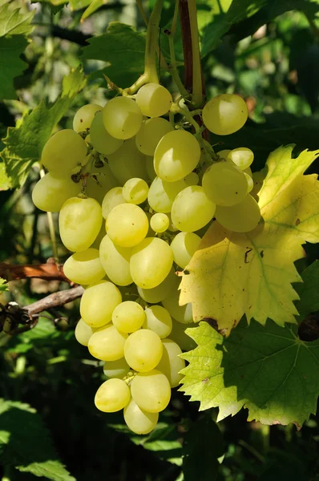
Query: How long is the grape bunch seen at [141, 230] at its longest point? Round it. Spell it out.
Result: Sixteen centimetres
Query: Planning a pinch grasp on the grape bunch seen at [141, 230]: how wide is it? Round it. Spell it out.
Result: Eleven centimetres
Query: please estimate depth for the grape bunch seen at [141, 230]
Round it. Spell it out.
Result: Thirty-seven centimetres
Query: Depth to the green grape seen at [79, 223], please. Round it. Spell it out.
Result: Thirty-eight centimetres
Query: The green grape seen at [79, 223] less wide than 5 centimetres? (yes/no)
Result: Yes
